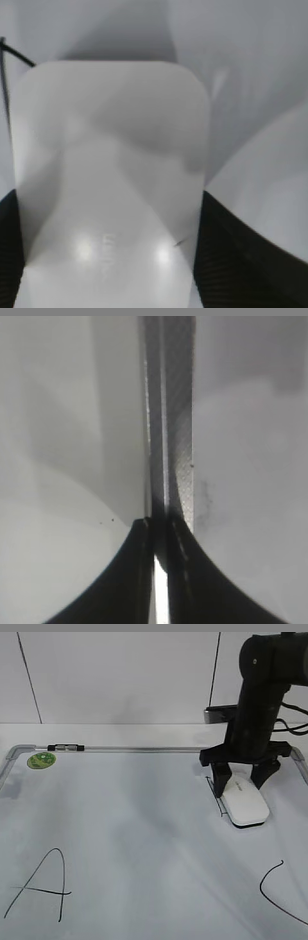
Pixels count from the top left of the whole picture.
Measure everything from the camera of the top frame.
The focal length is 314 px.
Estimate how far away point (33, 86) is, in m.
0.088
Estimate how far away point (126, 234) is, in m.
0.103
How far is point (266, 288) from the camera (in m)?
0.062
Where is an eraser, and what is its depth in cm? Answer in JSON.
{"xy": [109, 160], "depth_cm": 9.4}
